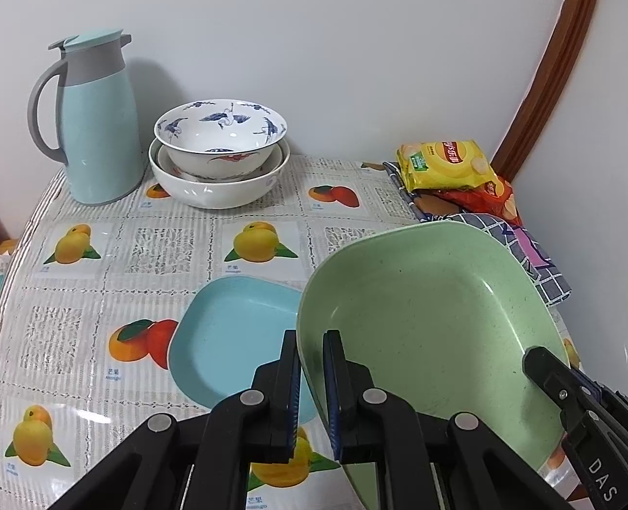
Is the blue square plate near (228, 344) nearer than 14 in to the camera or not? yep
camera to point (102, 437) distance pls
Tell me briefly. Roughly 6.9 in.
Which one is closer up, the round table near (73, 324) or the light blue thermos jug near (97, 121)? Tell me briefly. That's the round table.
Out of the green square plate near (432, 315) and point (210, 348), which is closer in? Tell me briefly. The green square plate near (432, 315), by the look of it.
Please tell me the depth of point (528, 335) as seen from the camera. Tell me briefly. 5.5 in from the camera.
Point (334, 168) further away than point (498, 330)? yep
